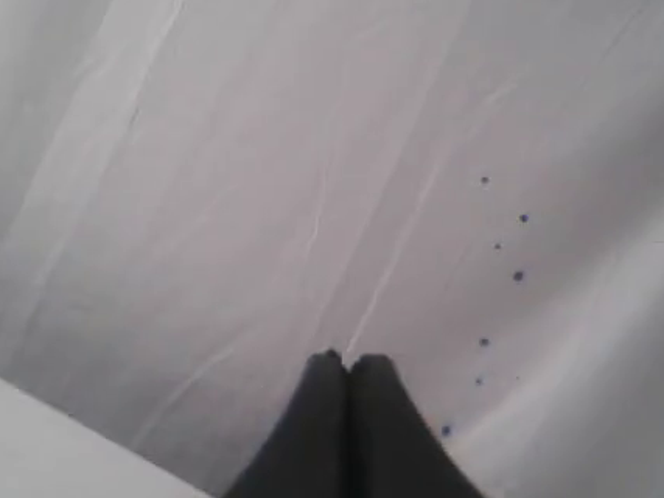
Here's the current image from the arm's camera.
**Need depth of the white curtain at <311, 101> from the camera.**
around 69 cm

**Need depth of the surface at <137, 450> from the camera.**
around 78 cm

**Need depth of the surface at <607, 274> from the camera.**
around 68 cm

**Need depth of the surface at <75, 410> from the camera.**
around 77 cm

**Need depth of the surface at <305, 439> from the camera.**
around 9 cm

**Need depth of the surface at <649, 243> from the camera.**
around 67 cm

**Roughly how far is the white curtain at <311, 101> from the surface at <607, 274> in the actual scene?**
around 30 cm

